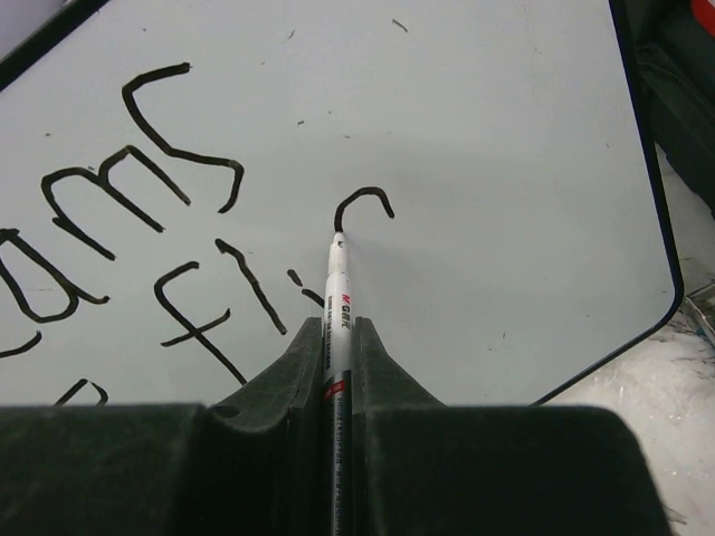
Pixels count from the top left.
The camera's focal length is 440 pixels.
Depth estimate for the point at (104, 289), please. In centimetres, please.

17.3 centimetres

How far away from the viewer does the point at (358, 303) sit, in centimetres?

20.5 centimetres

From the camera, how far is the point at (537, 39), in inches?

6.4 inches

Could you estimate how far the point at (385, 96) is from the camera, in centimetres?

16.1 centimetres

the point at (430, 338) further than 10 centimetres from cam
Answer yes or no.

yes

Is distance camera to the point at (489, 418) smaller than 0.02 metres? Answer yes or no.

no

